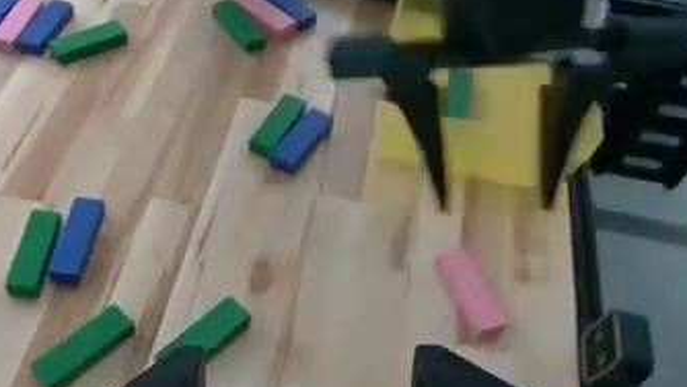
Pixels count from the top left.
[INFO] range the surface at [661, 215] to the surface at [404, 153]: 157.3 centimetres
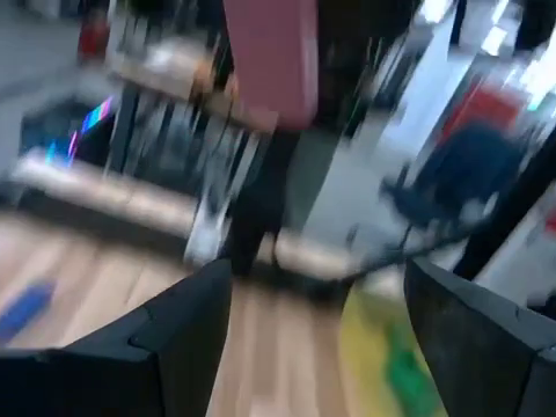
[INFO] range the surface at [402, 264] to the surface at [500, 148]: 206.6 centimetres
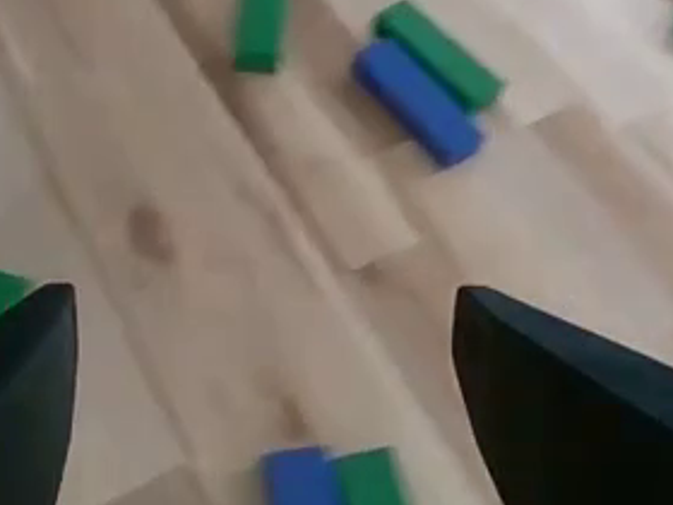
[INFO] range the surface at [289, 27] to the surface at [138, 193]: 13.5 centimetres
